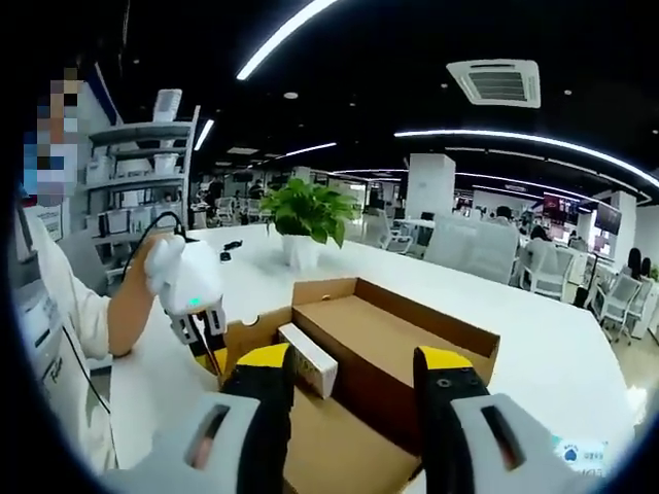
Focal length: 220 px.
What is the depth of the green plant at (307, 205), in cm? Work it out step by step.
Real size ≈ 18.8 cm
Opposite edges: (299, 235), (314, 185)
Size in pixels = sqrt((314 - 299)^2 + (235 - 185)^2) = 52 px
Distance from the camera = focal length * real size / size in pixels = 220 * 18.8 / 52 = 79.5 cm
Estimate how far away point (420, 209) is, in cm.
508.1
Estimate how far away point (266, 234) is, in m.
1.425
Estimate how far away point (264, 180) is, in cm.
513.8
